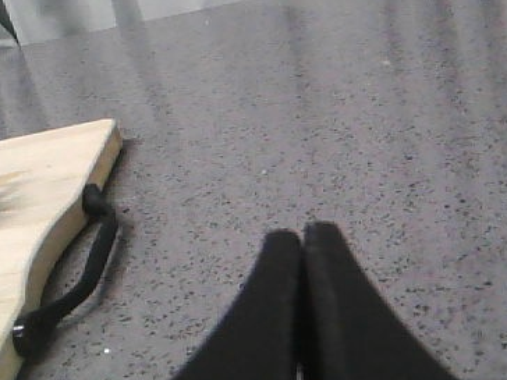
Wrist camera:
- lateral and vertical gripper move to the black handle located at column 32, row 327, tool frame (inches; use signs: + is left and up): 4.0, -4.0
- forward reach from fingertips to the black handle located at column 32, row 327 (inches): 4.4
